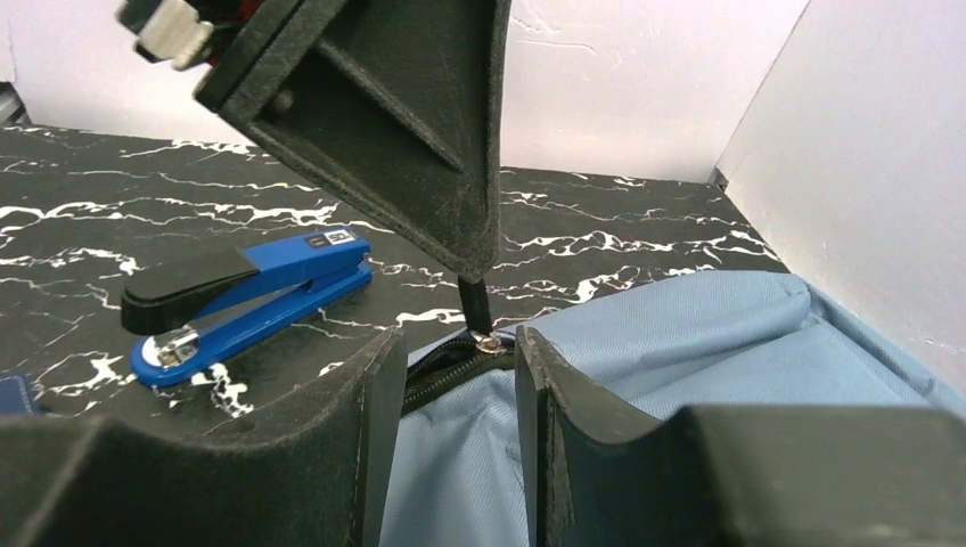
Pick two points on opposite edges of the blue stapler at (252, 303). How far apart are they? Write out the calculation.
True span ≈ 14.8 cm
Edge pixels: (132, 332), (371, 276)
Span in the image = √((371 - 132)² + (332 - 276)²) = 245 px
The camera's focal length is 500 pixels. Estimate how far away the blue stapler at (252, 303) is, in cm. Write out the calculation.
Distance from the camera = focal length × true span / span in the image = 500 × 14.8 / 245 = 30.2 cm
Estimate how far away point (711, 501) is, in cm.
3.2
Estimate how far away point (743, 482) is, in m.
0.03
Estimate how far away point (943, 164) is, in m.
0.39
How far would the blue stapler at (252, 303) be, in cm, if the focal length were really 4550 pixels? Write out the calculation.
Distance from the camera = focal length × true span / span in the image = 4550 × 14.8 / 245 = 274.9 cm
